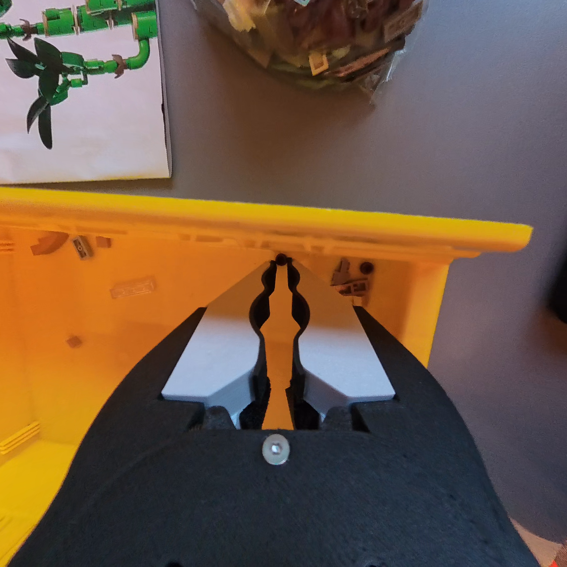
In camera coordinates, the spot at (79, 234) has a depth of 6.5 inches.
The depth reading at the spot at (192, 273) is 6.5 inches.
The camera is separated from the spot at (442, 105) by 5.1 inches.
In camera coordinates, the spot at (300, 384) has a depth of 3.0 inches.
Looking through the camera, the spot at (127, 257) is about 6.6 inches away.
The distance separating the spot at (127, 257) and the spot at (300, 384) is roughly 6.1 inches.
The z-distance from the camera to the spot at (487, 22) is 4.8 inches.
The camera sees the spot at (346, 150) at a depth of 5.5 inches.
